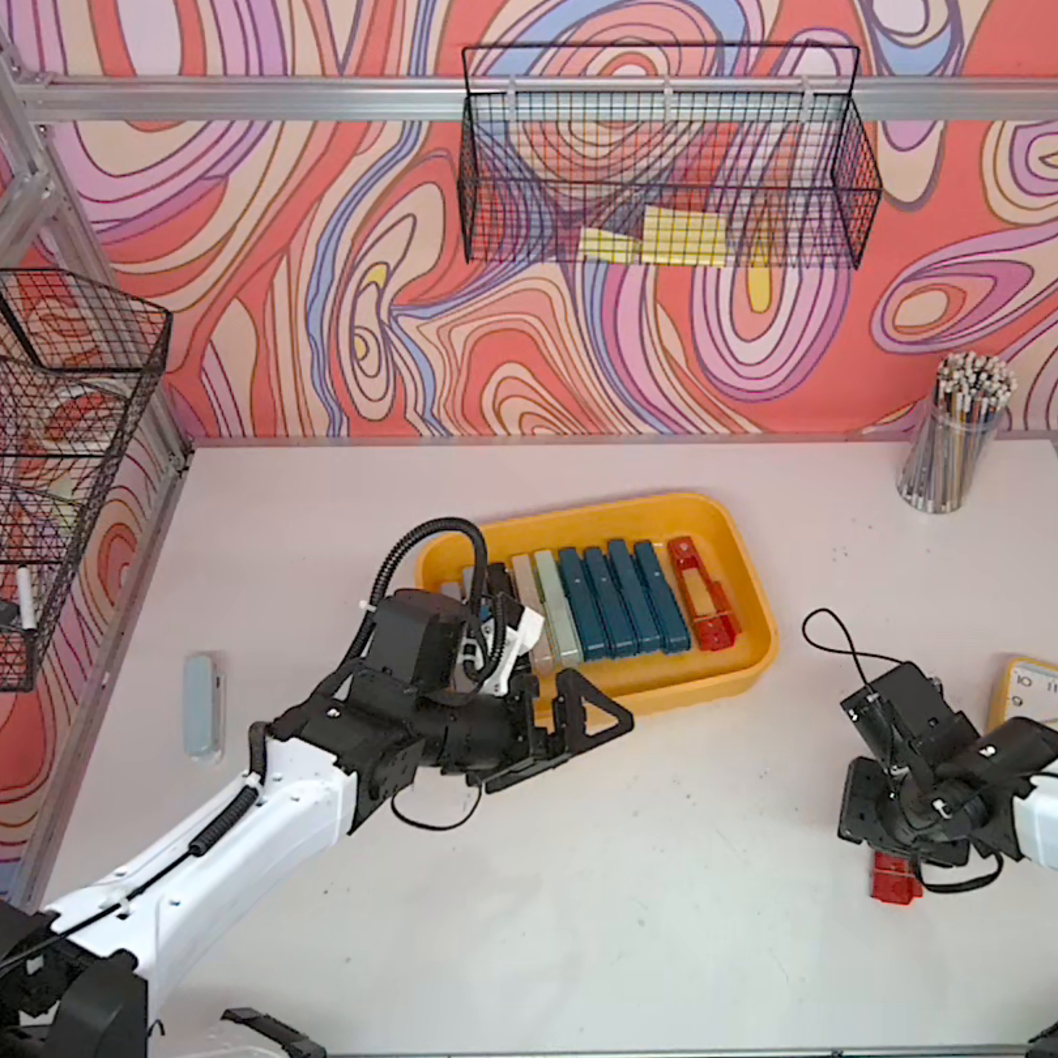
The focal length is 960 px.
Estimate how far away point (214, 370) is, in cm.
118.2
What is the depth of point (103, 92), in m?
0.915
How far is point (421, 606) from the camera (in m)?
0.668
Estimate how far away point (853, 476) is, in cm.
124.0
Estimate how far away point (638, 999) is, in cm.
81.4
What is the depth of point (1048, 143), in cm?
97.7
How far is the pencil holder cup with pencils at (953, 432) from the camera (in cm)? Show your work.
Real size ≈ 19.9 cm
Opposite edges: (923, 511), (983, 354)
Size in the image = √((983 - 923)² + (511 - 354)²) = 168 px
Distance from the camera = focal length × real size / size in the image = 960 × 19.9 / 168 = 113.7 cm
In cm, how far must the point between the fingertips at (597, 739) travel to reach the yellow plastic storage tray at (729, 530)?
34.3
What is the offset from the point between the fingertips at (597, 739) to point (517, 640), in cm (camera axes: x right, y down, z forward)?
-6.5, -8.5, -2.1
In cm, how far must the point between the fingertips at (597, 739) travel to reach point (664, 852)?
16.6
